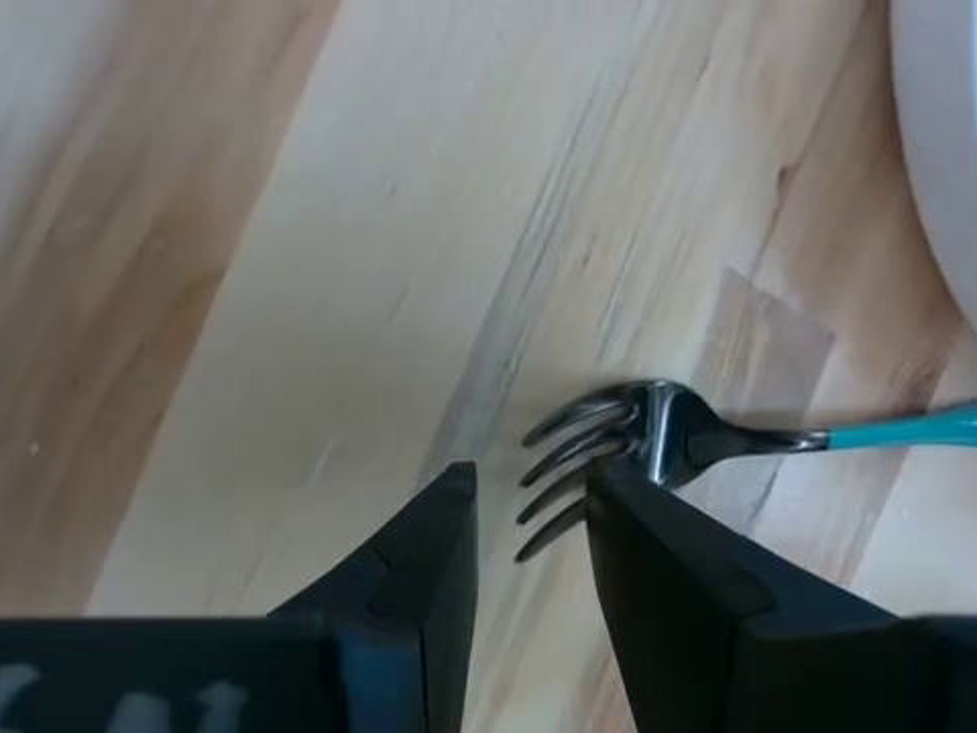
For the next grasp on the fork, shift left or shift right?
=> right
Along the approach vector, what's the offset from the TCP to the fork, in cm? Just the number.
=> 2.9
